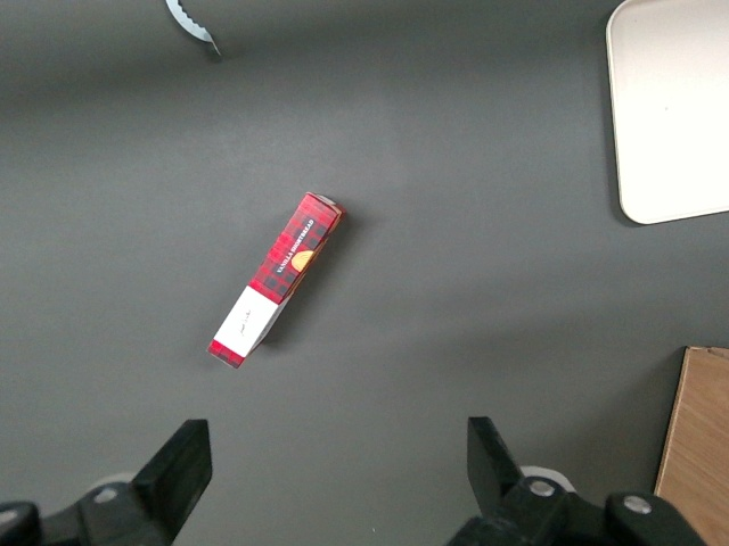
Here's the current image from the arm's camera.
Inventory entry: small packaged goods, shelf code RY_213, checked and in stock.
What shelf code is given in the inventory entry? The shelf code is RY_213.
From the camera, how far is the spot at pixel <589, 473> in m? No need to be exact. 0.59
depth from camera for the spot at pixel <72, 231>
(in m) No need to be exact. 0.54
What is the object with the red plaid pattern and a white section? It is a long, narrow box.
The spot at pixel <149, 329> further away than the red-and-white carton near <277, 280>? Yes or no? yes
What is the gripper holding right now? The gripper isn't holding anything.
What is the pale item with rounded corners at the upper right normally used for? Holding or carrying things
